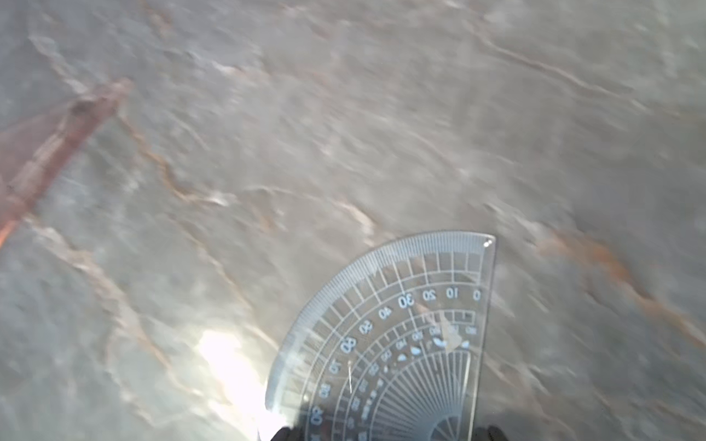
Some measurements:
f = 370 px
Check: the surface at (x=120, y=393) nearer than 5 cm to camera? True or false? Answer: false
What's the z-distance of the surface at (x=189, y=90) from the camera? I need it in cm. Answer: 11.9 cm
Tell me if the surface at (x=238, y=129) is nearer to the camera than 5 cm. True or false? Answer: false
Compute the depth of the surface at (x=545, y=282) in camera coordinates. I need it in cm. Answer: 9.6 cm
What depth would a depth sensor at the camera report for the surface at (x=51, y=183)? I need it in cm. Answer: 11.9 cm
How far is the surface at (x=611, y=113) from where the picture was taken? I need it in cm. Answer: 10.2 cm
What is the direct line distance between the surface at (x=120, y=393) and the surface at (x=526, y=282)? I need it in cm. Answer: 11.6 cm
